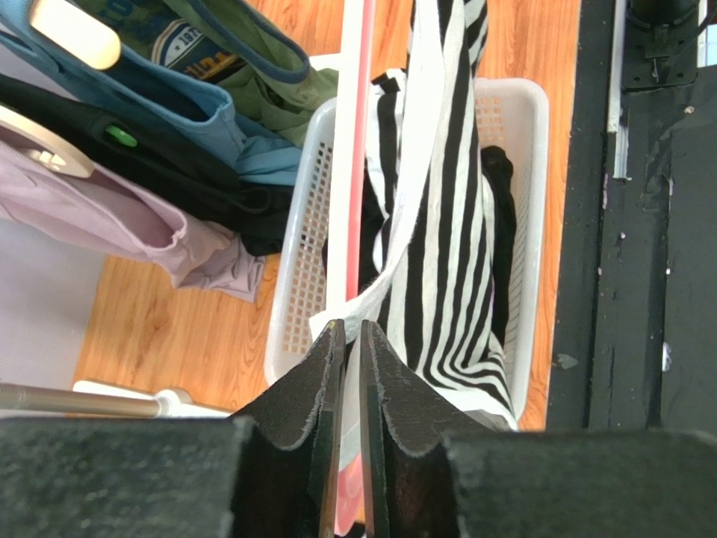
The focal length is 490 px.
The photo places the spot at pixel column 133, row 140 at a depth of 0.349 m.
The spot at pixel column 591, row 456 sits 0.033 m from the camera.
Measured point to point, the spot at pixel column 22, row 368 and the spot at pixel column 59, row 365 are 0.055 m apart.
